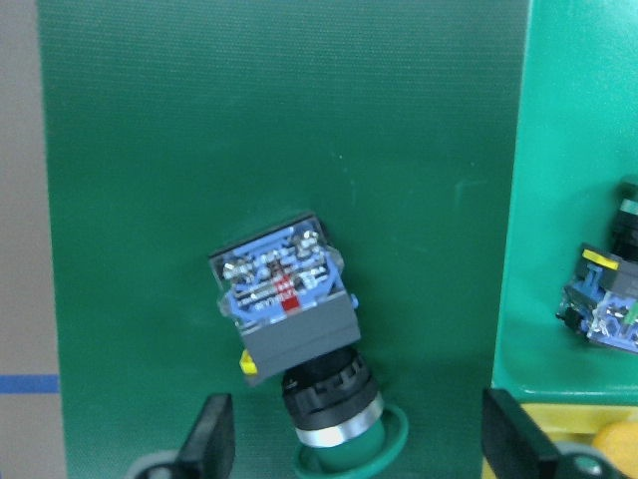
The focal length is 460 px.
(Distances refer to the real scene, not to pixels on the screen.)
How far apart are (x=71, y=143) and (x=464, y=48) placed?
0.412 ft

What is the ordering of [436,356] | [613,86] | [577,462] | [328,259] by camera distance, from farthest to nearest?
[613,86] > [436,356] > [328,259] > [577,462]

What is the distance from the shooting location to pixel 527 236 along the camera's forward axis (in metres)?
0.230

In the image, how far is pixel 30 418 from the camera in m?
0.232

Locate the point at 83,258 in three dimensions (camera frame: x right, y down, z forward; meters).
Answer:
(-0.077, 0.006, 0.150)

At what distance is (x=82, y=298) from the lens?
15.2cm

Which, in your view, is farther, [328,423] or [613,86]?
[613,86]

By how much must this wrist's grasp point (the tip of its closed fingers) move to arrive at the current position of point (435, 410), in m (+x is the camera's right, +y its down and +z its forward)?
(0.029, 0.003, 0.004)

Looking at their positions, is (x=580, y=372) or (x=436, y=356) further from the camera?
(x=580, y=372)

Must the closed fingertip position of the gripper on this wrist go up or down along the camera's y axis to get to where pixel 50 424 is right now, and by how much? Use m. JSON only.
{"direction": "down", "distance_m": 0.036}

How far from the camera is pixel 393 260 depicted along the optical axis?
155mm

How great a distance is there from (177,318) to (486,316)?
10.5 cm

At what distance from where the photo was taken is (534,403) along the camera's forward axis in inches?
8.56

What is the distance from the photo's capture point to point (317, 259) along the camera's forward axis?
13.4 centimetres

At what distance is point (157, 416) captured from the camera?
0.160 metres

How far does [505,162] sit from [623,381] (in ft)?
0.495

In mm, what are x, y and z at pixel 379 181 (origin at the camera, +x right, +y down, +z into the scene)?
(19, -19, 150)

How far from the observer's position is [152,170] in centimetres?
14.6

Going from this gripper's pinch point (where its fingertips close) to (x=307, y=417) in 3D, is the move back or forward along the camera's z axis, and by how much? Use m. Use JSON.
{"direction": "back", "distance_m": 0.023}

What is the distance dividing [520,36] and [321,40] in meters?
0.062

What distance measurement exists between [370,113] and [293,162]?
2.9 cm

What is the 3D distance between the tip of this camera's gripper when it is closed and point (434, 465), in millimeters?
39

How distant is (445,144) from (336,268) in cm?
5.5

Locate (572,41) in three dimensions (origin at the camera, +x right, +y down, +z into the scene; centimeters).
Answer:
(11.6, -9.2, 21.4)

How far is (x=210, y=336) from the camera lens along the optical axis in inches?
6.16

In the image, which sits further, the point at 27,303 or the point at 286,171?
the point at 27,303

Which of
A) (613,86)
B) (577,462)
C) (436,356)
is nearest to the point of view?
(577,462)
